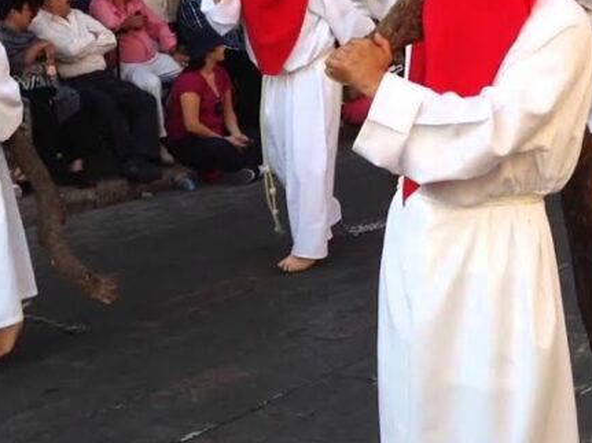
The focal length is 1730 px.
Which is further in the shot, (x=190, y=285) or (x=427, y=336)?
(x=190, y=285)

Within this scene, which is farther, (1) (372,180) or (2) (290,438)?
(1) (372,180)

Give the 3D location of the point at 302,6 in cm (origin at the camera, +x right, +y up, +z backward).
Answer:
(3, 105, -838)

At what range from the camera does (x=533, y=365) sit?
403 centimetres

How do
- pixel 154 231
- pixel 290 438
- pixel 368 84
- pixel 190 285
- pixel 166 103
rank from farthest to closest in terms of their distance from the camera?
pixel 166 103 → pixel 154 231 → pixel 190 285 → pixel 290 438 → pixel 368 84

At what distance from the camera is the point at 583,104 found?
4022mm

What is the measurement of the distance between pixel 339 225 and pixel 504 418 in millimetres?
5360

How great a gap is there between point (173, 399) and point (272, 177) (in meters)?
3.23

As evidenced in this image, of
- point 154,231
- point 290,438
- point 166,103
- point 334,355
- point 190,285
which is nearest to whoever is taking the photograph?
point 290,438

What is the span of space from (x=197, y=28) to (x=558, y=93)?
26.1 ft

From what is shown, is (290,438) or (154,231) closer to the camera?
(290,438)

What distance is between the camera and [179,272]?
8.43 m

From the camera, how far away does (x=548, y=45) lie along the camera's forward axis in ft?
12.9

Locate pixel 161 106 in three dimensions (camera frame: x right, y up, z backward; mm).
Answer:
(-874, 750, -11246)

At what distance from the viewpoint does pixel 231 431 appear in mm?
5785

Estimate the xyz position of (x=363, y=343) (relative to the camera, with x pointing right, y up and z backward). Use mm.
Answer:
(266, -483, -6850)

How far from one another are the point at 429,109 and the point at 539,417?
77cm

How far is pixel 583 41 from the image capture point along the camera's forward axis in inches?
156

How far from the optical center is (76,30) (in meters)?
10.7

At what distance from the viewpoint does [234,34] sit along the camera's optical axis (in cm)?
1151

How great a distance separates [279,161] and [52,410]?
286 centimetres

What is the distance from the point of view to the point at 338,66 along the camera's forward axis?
12.6 ft

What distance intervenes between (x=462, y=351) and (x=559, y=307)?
273 mm
